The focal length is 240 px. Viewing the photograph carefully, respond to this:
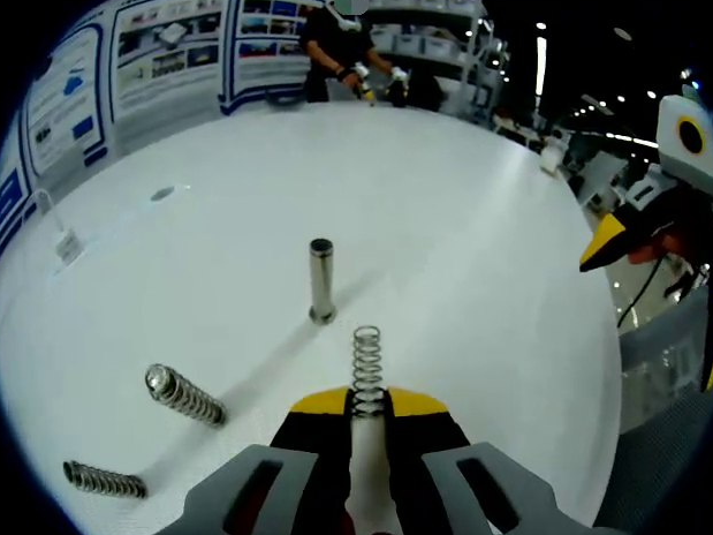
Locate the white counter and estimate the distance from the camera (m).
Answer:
(473, 223), 0.263 m

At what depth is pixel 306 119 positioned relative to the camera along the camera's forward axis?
61.8 cm

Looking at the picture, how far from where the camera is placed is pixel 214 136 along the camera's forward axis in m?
0.48

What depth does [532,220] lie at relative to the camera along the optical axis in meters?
0.30

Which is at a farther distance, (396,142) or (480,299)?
(396,142)

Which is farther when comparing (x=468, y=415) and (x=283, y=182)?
(x=283, y=182)

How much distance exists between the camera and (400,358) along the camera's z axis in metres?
0.14

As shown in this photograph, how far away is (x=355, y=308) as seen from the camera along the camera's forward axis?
0.16 meters

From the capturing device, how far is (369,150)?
41.1 cm

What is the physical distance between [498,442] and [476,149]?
725 mm

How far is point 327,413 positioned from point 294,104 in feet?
3.06

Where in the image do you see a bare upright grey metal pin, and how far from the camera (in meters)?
(321, 281), 0.125 meters

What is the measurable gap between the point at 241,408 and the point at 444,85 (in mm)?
2505

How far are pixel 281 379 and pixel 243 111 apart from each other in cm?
227.5

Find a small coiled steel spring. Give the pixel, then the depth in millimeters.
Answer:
[366, 359], 134 millimeters

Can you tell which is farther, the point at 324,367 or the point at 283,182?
the point at 283,182

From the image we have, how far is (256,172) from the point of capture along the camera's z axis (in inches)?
12.07

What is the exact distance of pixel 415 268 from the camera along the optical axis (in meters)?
0.20

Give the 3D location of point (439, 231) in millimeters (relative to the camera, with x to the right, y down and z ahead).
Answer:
(85, -38, 239)

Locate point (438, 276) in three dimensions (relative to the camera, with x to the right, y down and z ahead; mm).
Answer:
(66, 7, 191)
